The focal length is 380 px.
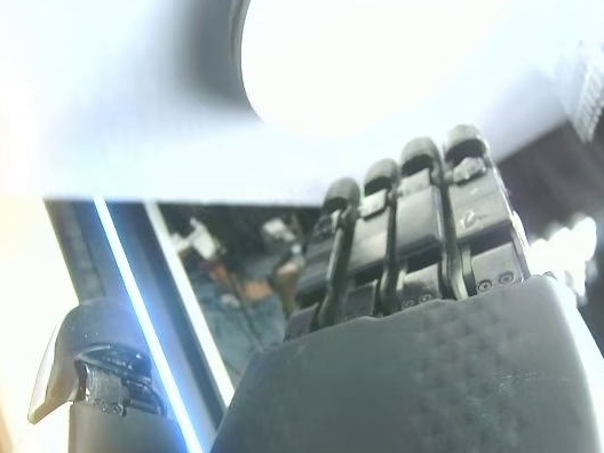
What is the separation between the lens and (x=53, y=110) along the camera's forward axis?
0.23 metres

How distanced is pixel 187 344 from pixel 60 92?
17.72 inches

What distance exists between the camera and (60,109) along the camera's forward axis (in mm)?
236

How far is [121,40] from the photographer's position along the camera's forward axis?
214mm

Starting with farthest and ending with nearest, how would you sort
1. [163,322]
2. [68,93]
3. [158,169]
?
[163,322] > [158,169] > [68,93]

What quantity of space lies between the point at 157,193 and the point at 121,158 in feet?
0.21

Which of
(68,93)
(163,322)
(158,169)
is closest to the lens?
(68,93)

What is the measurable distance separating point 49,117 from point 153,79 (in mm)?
62

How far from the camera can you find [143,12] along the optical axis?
205mm

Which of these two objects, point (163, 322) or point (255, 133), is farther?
point (163, 322)

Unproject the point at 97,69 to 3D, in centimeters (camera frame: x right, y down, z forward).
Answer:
(-10.9, -8.4, 22.3)

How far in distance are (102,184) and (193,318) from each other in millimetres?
370

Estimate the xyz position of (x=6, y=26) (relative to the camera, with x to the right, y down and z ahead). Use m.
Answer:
(-0.129, -0.087, 0.183)

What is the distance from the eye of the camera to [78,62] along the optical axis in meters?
0.21

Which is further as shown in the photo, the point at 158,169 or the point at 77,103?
the point at 158,169

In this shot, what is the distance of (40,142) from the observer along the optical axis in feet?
0.82

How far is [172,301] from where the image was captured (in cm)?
63.5

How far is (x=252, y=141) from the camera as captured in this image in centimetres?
34.6

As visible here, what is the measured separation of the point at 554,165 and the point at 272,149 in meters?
0.73

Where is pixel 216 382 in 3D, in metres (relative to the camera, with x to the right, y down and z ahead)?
(-0.131, 0.242, 0.583)

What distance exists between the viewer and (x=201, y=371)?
0.58 m

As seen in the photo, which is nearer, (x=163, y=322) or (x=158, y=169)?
(x=158, y=169)

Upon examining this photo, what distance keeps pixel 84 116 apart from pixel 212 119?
83 millimetres
